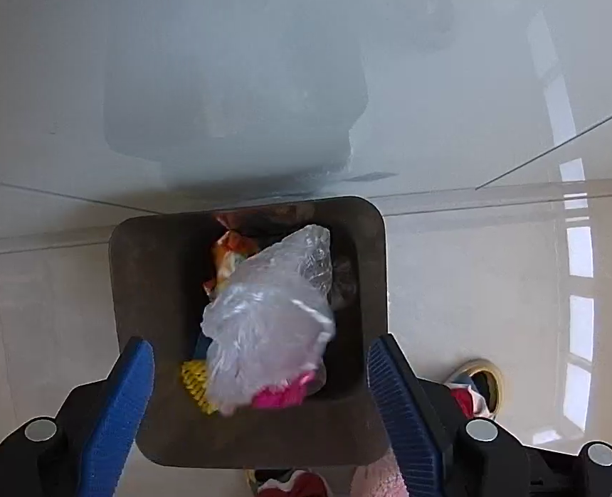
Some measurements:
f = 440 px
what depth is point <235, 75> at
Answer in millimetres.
137 mm
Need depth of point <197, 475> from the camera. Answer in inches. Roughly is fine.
26 in
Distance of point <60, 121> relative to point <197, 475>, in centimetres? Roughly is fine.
68 cm
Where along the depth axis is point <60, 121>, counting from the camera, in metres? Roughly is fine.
0.15 m
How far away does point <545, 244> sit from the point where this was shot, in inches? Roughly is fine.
23 in
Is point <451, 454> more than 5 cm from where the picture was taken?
yes
